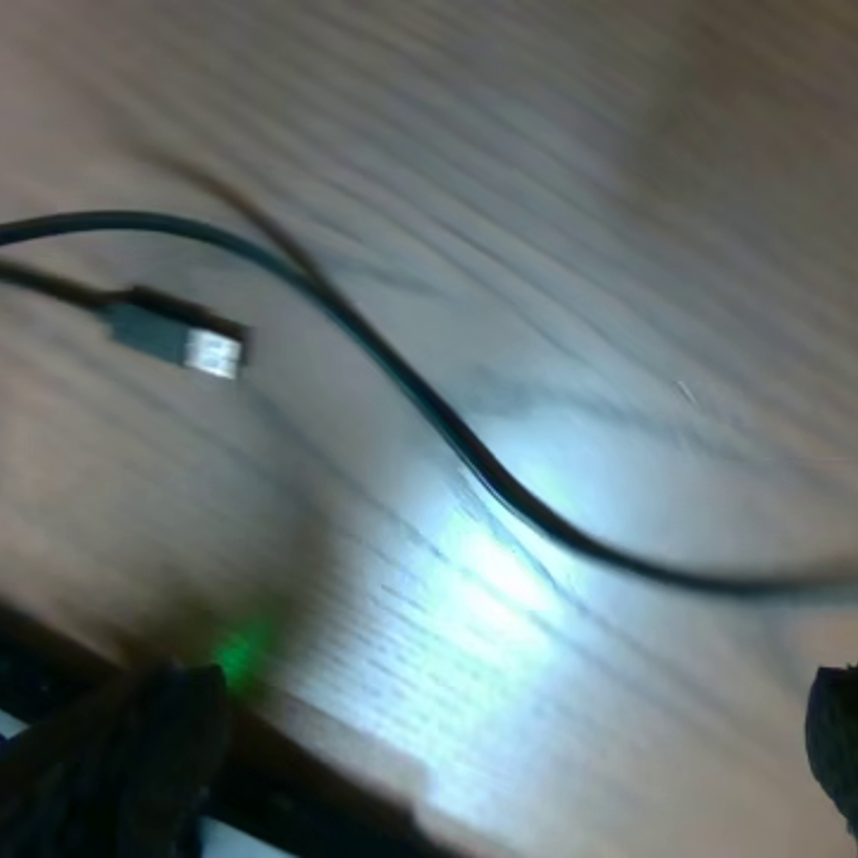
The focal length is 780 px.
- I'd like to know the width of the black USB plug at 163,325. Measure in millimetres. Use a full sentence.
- The estimated width of the black USB plug at 163,325 is 18 mm.
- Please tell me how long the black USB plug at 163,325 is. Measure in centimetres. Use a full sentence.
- Taking its longest dimension, the black USB plug at 163,325 measures about 4.3 cm.
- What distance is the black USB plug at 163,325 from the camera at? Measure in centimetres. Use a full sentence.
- The range from the camera to the black USB plug at 163,325 is 22.1 cm.
